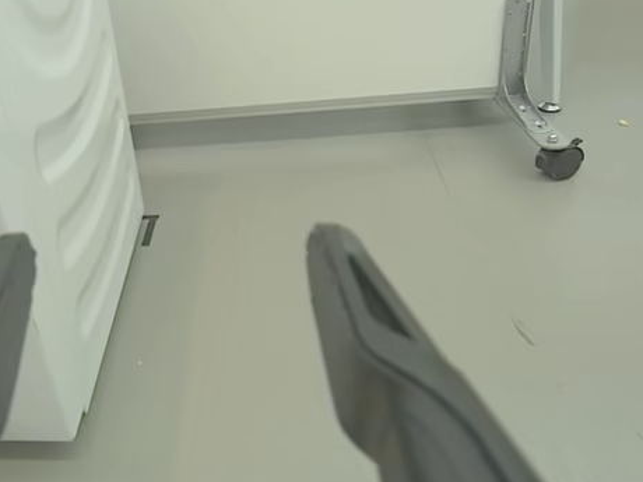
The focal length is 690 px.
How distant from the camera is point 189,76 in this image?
43.88 inches

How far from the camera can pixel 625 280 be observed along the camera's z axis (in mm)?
895

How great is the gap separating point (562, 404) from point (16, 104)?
0.58 m

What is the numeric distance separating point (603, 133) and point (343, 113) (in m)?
0.41

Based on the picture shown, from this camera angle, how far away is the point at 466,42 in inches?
45.23

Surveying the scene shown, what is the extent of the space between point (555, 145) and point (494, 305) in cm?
32.3

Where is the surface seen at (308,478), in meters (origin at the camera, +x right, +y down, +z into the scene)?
(-0.016, 0.212, 0.658)

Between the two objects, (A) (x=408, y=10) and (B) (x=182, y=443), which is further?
(A) (x=408, y=10)

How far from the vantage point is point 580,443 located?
70.0 cm

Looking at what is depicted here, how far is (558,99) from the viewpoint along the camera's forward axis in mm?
1242

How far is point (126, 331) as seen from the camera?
80.6cm

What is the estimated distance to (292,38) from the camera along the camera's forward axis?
1.10m

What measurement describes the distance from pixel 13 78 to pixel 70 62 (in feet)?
0.45

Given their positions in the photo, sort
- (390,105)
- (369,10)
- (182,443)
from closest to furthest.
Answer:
(182,443) < (369,10) < (390,105)

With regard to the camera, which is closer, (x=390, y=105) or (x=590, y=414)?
(x=590, y=414)

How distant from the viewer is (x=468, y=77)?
3.890 ft

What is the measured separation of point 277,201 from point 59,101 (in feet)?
1.57

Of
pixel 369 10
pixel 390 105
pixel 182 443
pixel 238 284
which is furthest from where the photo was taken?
pixel 390 105

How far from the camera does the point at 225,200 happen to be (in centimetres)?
104.9

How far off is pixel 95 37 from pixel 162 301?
33.5cm

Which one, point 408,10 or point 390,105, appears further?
point 390,105

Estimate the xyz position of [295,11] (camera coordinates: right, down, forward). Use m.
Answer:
(-0.039, -0.362, 1.077)

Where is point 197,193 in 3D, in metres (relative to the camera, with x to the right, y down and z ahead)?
(-0.192, -0.072, 1.063)
